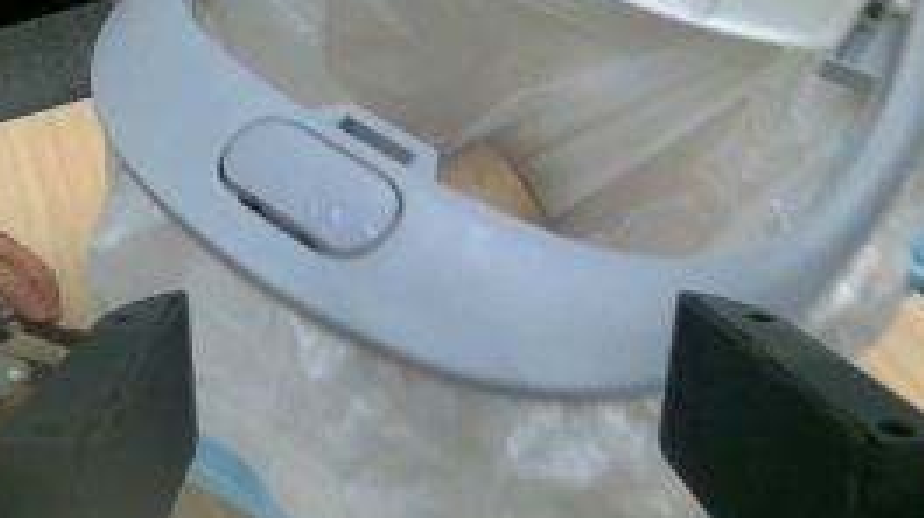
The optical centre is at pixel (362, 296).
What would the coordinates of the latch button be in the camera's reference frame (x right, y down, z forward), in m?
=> (-0.011, -0.022, 0.156)
